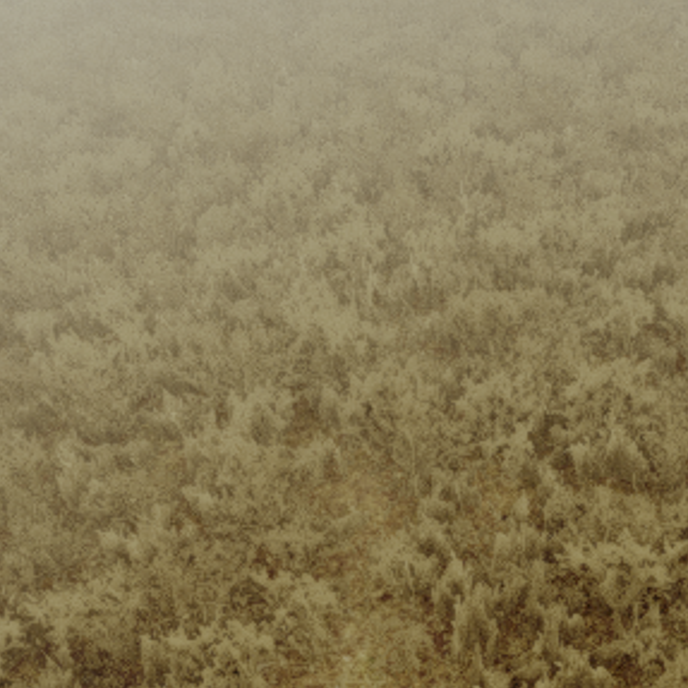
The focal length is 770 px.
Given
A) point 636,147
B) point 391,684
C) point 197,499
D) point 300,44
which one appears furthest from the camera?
point 300,44

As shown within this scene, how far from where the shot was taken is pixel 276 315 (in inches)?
280

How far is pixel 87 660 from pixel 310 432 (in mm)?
2226

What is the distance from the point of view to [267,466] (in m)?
4.72

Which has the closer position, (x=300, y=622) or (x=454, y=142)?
(x=300, y=622)

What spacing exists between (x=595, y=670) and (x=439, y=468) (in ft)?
5.70

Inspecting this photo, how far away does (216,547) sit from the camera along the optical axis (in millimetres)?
4395

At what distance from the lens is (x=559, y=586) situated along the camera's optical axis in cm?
401

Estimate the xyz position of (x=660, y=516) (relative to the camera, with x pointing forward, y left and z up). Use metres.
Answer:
(4.19, -1.86, -1.01)

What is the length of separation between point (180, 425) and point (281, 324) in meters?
1.20

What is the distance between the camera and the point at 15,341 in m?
7.44

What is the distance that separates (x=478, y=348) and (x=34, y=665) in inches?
149

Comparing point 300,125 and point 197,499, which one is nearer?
point 197,499

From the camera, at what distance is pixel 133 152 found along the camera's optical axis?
923cm

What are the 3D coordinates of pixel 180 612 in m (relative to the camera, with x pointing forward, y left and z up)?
(4.04, 0.85, -1.44)

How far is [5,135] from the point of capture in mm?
11123

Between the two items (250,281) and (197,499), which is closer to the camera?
(197,499)

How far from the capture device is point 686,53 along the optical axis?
10375mm

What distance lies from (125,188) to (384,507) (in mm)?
5675

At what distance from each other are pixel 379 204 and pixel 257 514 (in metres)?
4.19

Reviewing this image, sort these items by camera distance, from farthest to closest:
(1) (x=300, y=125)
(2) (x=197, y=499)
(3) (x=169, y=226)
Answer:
(1) (x=300, y=125) > (3) (x=169, y=226) > (2) (x=197, y=499)

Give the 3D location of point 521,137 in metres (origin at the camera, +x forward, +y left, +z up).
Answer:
(8.72, -1.98, 2.15)

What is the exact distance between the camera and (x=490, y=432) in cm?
535
